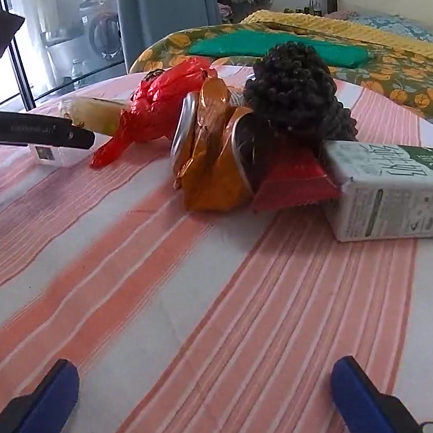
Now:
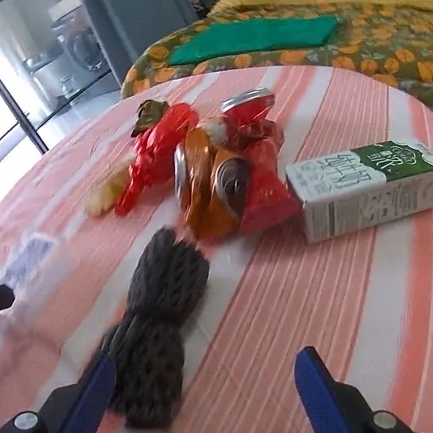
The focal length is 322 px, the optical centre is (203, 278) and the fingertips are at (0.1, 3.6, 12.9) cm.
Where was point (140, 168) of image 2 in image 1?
[133, 114]
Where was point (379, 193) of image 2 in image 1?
[432, 195]
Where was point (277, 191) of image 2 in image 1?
[307, 167]
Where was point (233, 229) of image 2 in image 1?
[242, 201]
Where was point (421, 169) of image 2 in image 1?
out of view
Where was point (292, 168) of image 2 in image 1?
[329, 143]
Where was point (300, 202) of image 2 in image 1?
[339, 182]
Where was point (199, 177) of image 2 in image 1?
[209, 128]
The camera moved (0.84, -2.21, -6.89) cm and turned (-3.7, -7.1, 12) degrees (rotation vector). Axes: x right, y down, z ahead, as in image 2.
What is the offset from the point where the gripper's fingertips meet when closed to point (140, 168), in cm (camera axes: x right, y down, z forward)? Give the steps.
Match in image 1: (133, 114)
Lens distortion: too large to triangulate
Depth by eye ≈ 28.6 cm
Right of the camera ≈ -5.9 cm
Down from the camera ≈ -10.4 cm
From the fingertips = (right, down, depth) - fingertips = (-5.9, -10.4, 28.6) - (0.1, 3.6, 12.9) = (-6.0, -14.0, 15.7) cm
Would closing now pinch that exact spot? no
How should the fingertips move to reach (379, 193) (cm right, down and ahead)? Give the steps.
Match in image 1: (432, 195)
Lens distortion: too large to triangulate
Depth by eye ≈ 18.5 cm
Right of the camera ≈ 11.7 cm
Down from the camera ≈ -5.6 cm
From the fingertips = (right, down, depth) - fingertips = (11.7, -5.6, 18.5) - (0.1, 3.6, 12.9) = (11.6, -9.2, 5.6) cm
Would closing now pinch that exact spot? no
